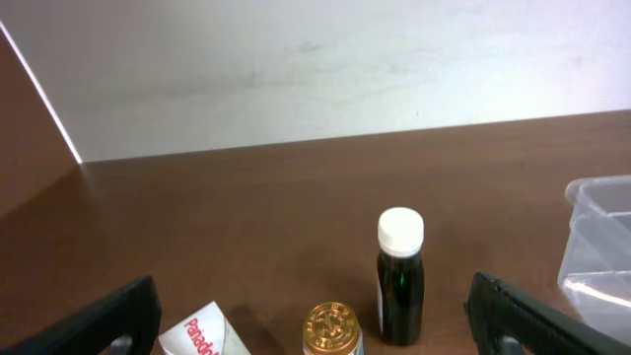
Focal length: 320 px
If detections are sorted by top-left-origin y in ascending order, which comes first, the dark bottle located at column 399, row 265 or the gold-capped jar located at column 331, row 330?
the dark bottle
In a list sorted by decreasing x-coordinate, would an object exactly at the image centre come after or before the container located at column 595, row 274?
after
